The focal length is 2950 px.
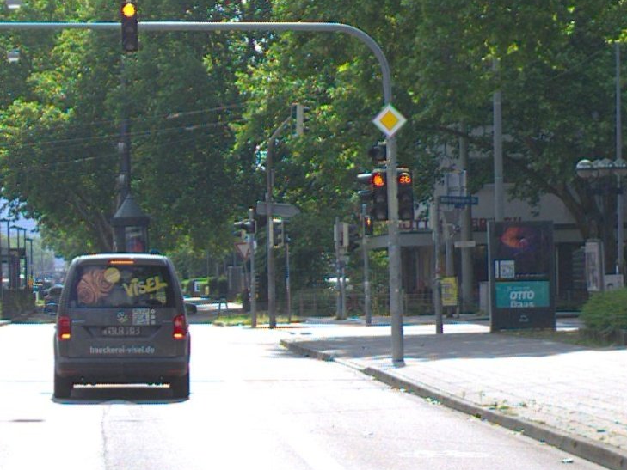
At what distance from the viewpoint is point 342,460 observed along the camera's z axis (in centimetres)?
2494

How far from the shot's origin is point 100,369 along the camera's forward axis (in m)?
36.9

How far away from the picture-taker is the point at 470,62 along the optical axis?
6187 centimetres

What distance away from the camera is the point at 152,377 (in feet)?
122
